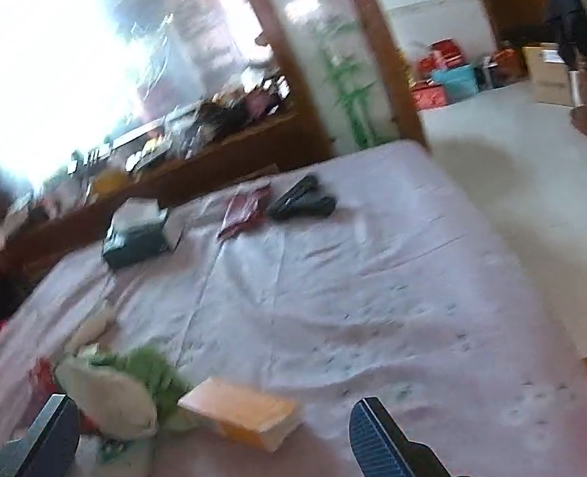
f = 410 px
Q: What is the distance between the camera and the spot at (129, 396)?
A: 30.1 cm.
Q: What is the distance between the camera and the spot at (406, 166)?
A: 67.7 cm.
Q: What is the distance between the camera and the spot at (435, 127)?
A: 326.0 cm.
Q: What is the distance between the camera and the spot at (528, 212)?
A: 180.9 cm.
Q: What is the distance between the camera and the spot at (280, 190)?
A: 77.8 cm.
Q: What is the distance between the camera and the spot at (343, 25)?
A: 100.7 cm.
